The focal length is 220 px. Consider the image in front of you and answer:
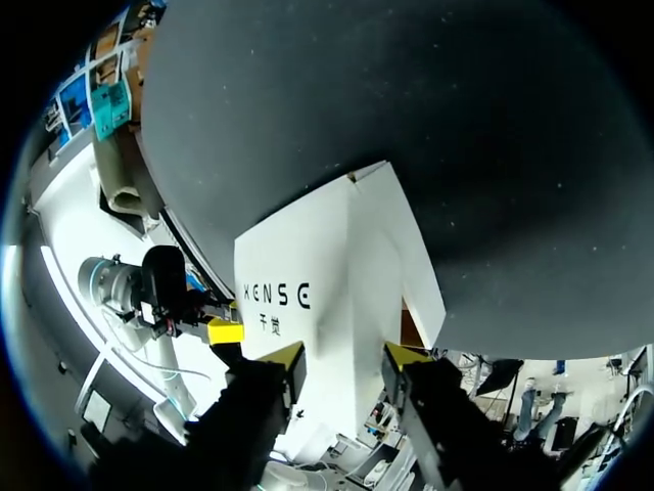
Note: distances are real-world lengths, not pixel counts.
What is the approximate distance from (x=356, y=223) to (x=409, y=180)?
50 mm

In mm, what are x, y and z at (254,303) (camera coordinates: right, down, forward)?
(-88, 43, 205)

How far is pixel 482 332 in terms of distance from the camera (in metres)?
0.164

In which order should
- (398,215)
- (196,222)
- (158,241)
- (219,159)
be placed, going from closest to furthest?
(398,215) → (219,159) → (196,222) → (158,241)

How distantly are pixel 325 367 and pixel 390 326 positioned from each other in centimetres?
4.6

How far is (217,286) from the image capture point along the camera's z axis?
1.198m

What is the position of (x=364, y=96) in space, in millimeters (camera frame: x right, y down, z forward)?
(14, -96, 97)

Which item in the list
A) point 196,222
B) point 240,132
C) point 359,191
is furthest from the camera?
point 196,222

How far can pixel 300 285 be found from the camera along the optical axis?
0.439 feet

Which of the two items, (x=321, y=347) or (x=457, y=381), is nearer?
(x=457, y=381)

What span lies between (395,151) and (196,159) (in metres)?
0.300

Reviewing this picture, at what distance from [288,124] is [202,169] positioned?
0.686 ft

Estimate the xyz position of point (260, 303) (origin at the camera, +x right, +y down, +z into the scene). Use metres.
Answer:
(-0.078, 0.041, 0.194)

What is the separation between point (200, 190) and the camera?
306 mm

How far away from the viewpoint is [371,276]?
0.108m

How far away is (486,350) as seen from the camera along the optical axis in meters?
0.175

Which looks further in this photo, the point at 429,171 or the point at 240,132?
the point at 240,132

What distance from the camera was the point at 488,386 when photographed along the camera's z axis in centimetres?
72.4

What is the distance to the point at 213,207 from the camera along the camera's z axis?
0.313 metres

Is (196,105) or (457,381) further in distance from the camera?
(196,105)

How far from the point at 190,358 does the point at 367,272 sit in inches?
125.49

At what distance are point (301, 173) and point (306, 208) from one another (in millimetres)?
53

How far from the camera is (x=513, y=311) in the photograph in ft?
0.424
